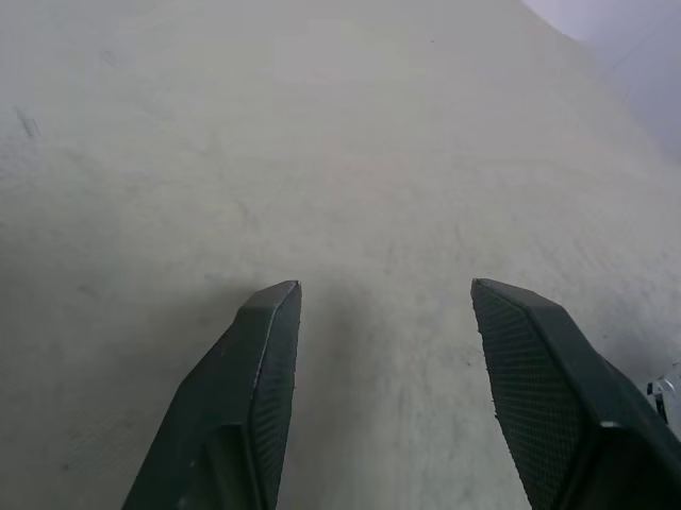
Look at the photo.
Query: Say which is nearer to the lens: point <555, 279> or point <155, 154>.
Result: point <155, 154>
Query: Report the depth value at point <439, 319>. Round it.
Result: 6 inches
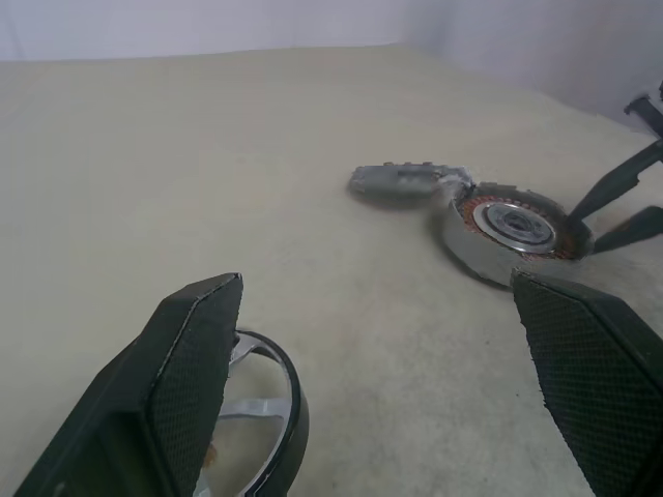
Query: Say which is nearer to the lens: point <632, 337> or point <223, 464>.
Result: point <632, 337>
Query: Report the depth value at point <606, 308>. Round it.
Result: 3 inches
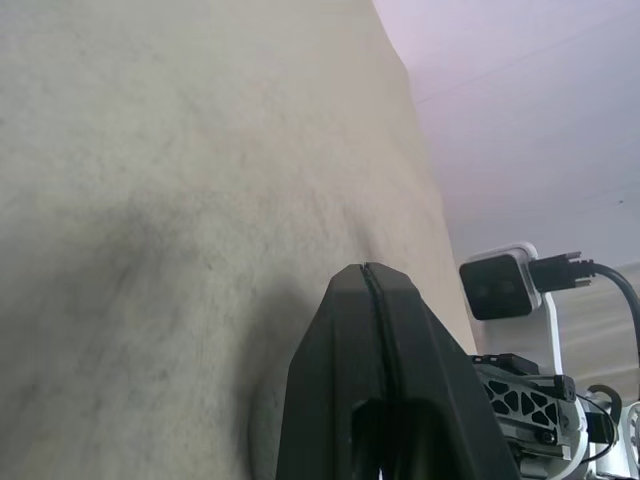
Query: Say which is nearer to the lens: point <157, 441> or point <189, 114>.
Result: point <157, 441>
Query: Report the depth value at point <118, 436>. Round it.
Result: 3 inches
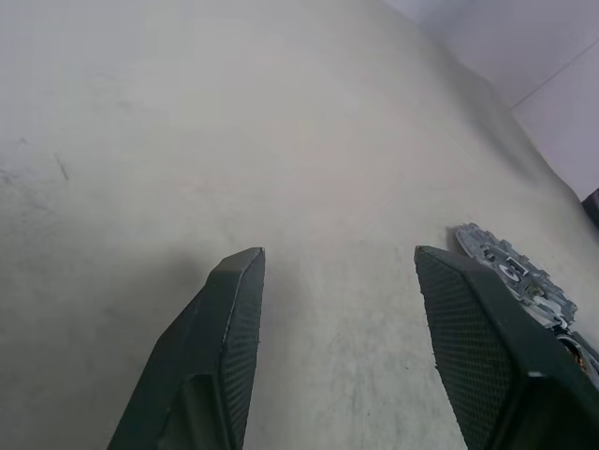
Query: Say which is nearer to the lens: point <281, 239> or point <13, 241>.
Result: point <13, 241>
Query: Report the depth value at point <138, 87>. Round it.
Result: 6 inches
